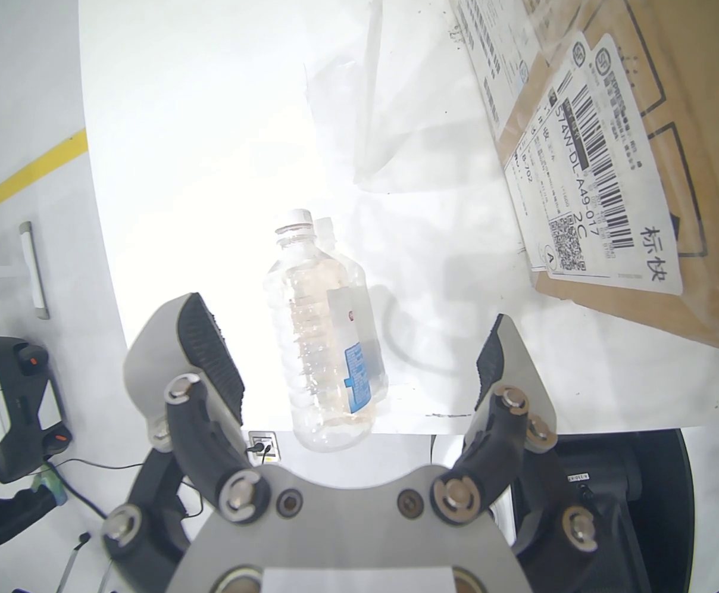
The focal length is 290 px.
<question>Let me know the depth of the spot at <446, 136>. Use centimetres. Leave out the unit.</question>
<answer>19.7</answer>
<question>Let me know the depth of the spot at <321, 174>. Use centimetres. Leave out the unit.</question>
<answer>22.2</answer>
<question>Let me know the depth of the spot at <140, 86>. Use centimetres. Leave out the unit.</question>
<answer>25.0</answer>
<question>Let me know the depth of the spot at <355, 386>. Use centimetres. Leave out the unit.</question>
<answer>20.0</answer>
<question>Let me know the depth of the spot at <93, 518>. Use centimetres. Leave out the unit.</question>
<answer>131.6</answer>
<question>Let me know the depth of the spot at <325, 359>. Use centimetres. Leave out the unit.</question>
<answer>18.6</answer>
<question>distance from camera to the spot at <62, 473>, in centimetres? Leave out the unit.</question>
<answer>135.8</answer>
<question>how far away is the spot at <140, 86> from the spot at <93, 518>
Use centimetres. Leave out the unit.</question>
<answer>212.0</answer>
